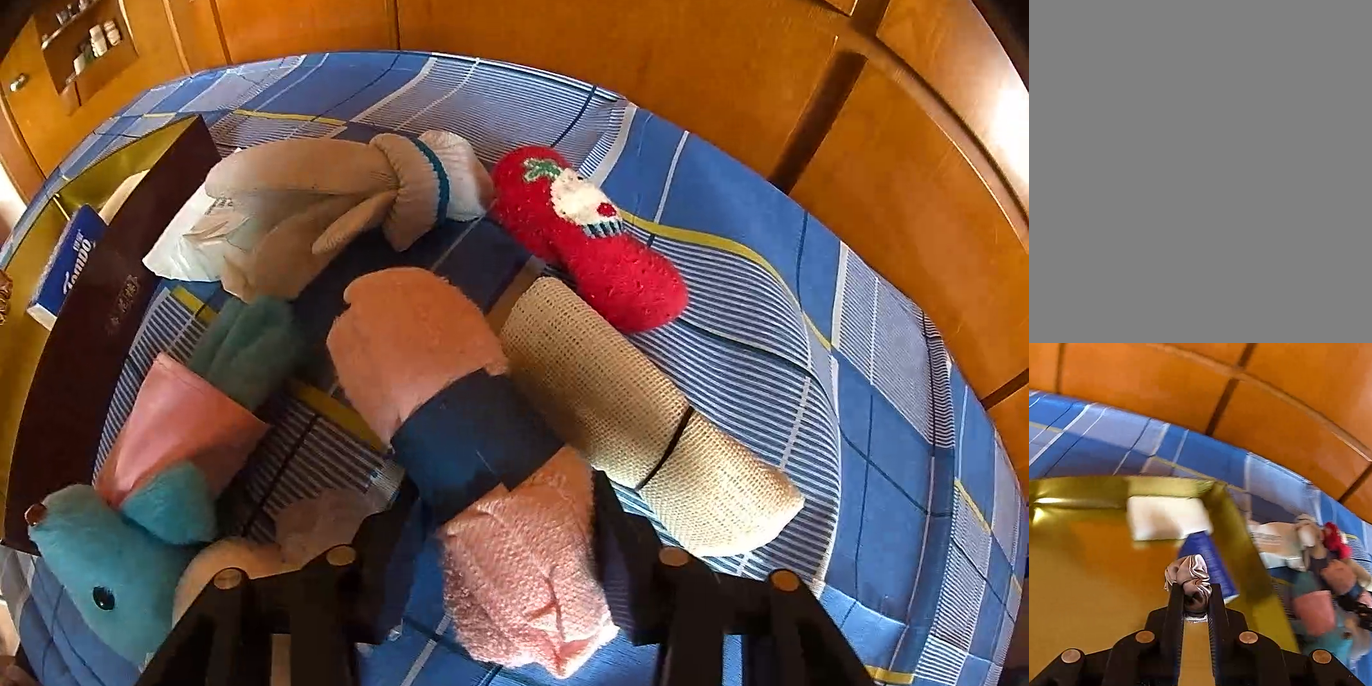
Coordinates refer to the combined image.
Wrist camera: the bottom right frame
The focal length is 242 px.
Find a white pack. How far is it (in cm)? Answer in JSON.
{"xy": [1166, 517], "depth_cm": 28.5}
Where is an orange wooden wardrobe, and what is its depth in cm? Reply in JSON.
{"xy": [1235, 352], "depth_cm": 35.0}
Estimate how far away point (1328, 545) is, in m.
0.37
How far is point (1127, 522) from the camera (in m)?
0.29
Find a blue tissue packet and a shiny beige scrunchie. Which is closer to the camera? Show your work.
Blue tissue packet: pixel (1215, 563), depth ≈ 22.5 cm
Shiny beige scrunchie: pixel (1190, 575), depth ≈ 12.4 cm
Comparison: 12.4 < 22.5
Closer to the camera: shiny beige scrunchie
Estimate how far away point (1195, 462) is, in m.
0.41
